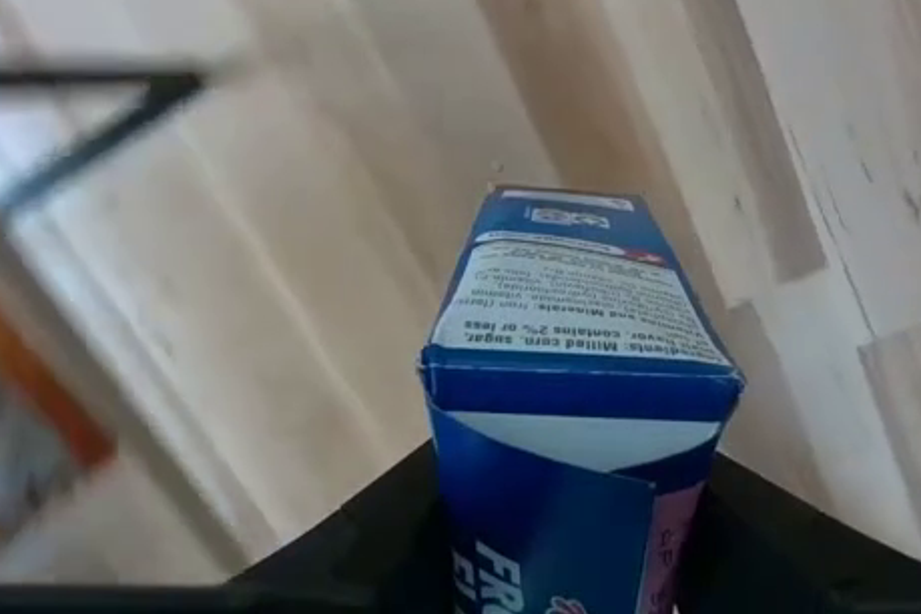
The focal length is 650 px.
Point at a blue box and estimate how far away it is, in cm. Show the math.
Location: (580, 378)
Edges: (436, 444), (715, 444)
Span in the image = 715 - 436 = 279 px
Real span: about 3.3 cm
Depth = focal length * real span / span in the image = 650 * 3.3 / 279 = 7.7 cm
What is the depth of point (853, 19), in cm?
23.8
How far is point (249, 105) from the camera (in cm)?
27.5
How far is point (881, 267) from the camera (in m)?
0.27
